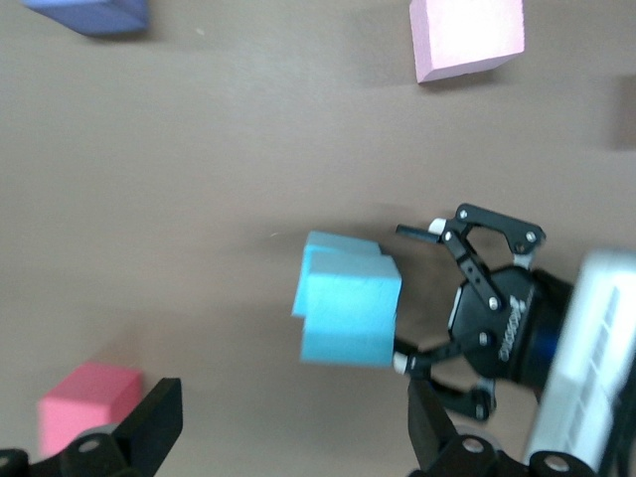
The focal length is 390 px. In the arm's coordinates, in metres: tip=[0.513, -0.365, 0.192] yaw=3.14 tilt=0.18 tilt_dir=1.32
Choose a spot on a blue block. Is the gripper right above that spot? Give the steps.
Blue block: at (86, 17)
Where the gripper would land: (310, 307)
Gap right in the picture: about -0.166 m
Gap up in the picture: about 0.193 m
Picture right, in the arm's axes = (cos(yaw), sin(yaw)) = (cos(3.14), sin(3.14)) = (-1.000, 0.002)
Picture up, in the arm's axes = (-sin(yaw), cos(yaw)) = (-0.002, -1.000)
Move = gap right * picture right + gap up * picture up = -0.166 * (-1.000, 0.002) + 0.193 * (-0.002, -1.000) = (0.166, -0.193) m
Target = tip + move = (0.513, -0.365) + (0.166, -0.193) = (0.679, -0.558) m
Length of the move = sqrt(0.166^2 + (-0.193)^2) = 0.255 m
Lined up (within 0.02 m)? 0.255 >= 0.02, so no
